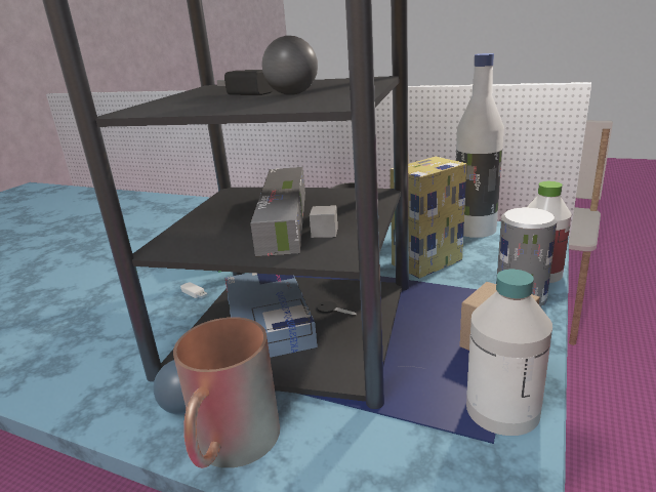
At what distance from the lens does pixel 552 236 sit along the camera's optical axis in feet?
2.02

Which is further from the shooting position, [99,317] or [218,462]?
[99,317]

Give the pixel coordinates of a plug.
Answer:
[245, 83]

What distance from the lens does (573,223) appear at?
2.09 meters

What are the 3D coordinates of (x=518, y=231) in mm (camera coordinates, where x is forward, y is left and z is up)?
(612, -234, 18)

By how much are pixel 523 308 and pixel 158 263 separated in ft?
1.16

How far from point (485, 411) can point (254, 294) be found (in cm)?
32.1

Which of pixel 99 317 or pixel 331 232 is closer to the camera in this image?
pixel 331 232

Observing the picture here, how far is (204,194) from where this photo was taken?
1395 mm

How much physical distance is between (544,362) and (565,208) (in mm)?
321

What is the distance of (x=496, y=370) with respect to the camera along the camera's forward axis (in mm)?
441

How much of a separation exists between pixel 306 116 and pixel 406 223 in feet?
1.02

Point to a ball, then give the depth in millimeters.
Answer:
(289, 65), 479 millimeters

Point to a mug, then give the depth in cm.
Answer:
[227,393], 42.2 cm

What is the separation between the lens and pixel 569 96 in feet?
3.07

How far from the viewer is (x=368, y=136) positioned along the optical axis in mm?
395

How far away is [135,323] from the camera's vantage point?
54.2 centimetres

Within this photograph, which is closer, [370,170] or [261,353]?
[370,170]

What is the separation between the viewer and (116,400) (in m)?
0.55

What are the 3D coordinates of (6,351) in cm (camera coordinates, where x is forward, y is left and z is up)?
(65.8, 42.5, -13.9)

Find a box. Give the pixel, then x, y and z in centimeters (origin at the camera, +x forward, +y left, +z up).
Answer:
[274,310], at (61.6, 6.7, -7.9)
